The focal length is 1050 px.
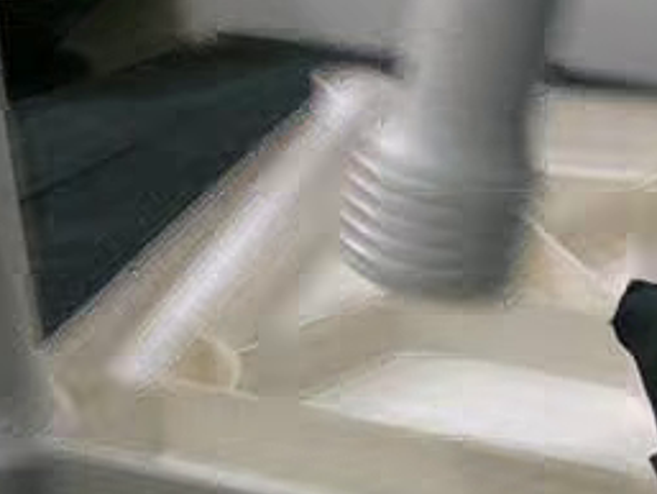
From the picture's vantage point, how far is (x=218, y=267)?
0.491 meters

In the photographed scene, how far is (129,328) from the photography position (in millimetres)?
436

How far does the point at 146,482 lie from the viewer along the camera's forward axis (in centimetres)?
36.8

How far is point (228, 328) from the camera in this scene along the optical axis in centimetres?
44.2

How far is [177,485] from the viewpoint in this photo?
1.207 feet
